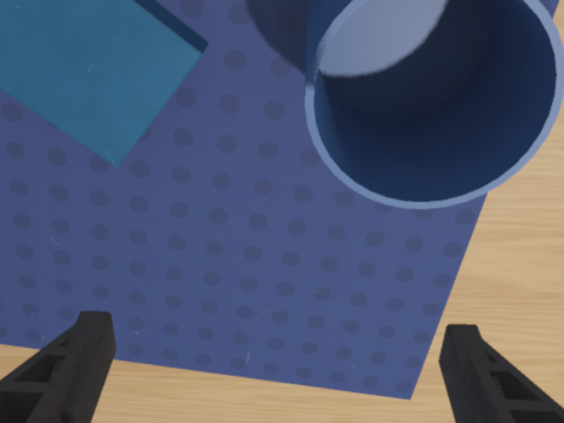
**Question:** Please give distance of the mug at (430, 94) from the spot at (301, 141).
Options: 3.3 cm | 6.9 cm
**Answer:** 6.9 cm

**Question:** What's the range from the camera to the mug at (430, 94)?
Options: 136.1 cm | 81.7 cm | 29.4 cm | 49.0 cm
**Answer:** 29.4 cm

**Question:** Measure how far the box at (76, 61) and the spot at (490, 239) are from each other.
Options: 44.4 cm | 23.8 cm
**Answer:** 23.8 cm

